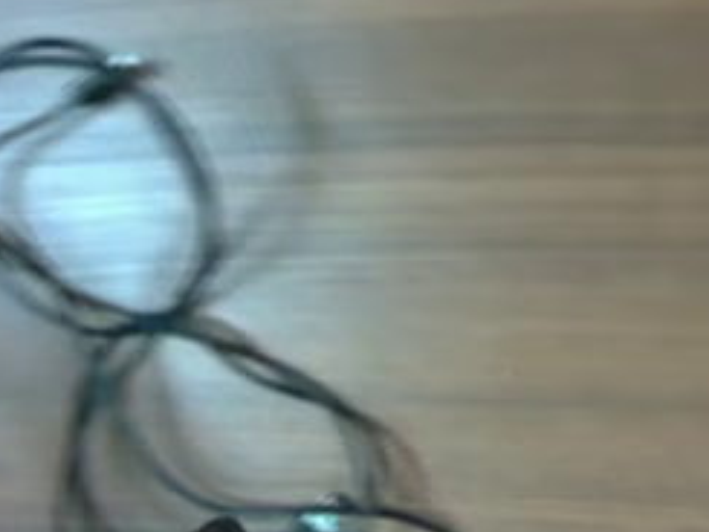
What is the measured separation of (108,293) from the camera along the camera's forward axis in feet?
1.362

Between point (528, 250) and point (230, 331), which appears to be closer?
point (528, 250)

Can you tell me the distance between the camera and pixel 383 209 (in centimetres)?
37.8

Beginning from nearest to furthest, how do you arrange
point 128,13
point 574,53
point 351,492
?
1. point 574,53
2. point 351,492
3. point 128,13

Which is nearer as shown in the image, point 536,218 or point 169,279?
point 536,218

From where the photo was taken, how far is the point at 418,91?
37.4cm

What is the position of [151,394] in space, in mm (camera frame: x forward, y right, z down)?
(409, -81, 53)

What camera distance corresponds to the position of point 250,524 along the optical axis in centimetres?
39.6

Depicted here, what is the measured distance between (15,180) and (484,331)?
0.213 m

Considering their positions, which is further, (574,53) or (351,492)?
(351,492)

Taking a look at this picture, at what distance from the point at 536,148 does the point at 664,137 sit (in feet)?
0.162

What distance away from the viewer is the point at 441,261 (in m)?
0.371

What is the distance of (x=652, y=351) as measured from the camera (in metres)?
0.346

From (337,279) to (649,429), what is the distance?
13.6cm

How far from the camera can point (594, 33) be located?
0.352 metres

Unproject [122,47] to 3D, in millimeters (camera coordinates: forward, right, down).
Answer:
(413, -95, -93)

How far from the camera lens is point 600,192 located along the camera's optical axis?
0.352 metres

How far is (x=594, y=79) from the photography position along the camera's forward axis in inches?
13.85

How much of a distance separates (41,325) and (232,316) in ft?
0.282

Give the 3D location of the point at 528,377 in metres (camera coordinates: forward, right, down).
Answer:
(0.361, 0.068, 0.043)

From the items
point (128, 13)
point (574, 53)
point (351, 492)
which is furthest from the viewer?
point (128, 13)

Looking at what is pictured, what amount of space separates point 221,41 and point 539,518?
0.761ft

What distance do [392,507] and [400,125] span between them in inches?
5.96
